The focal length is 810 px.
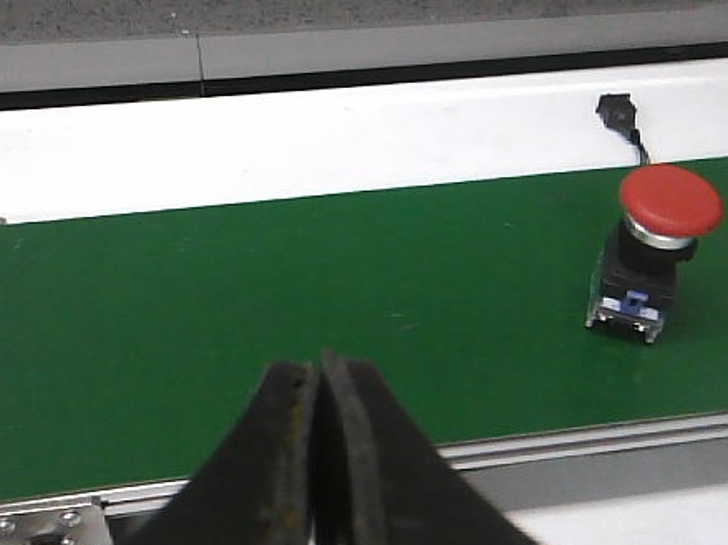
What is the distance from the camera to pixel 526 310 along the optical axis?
38.2 centimetres

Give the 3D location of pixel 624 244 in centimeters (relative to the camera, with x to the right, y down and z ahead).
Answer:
(10.8, -1.2, 34.7)

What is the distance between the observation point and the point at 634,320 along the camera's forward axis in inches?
14.18

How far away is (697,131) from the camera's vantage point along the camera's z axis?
580 mm

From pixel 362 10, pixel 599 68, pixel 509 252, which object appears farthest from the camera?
pixel 599 68

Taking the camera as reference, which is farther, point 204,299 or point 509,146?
point 509,146

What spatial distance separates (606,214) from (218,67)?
29.4 cm

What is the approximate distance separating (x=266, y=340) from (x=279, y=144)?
220mm

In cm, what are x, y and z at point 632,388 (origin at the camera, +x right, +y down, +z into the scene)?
(11.4, 4.9, 35.8)

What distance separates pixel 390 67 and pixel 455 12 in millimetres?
66

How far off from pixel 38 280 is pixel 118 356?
61mm

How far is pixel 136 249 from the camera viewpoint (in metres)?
0.393

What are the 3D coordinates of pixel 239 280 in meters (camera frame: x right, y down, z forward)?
(-0.059, 0.004, 0.385)

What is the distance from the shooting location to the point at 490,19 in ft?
1.846

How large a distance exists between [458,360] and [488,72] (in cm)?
31.7

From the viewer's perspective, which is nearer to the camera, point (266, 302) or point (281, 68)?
point (266, 302)

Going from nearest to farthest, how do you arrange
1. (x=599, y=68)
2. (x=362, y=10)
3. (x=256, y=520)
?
(x=256, y=520)
(x=362, y=10)
(x=599, y=68)

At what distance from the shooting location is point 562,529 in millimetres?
391

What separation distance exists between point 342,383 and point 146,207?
0.425 meters

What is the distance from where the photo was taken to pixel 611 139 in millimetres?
569

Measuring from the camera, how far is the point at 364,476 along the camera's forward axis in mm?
83

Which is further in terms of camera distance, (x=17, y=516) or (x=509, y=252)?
(x=509, y=252)

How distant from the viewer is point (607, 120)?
1.890 ft
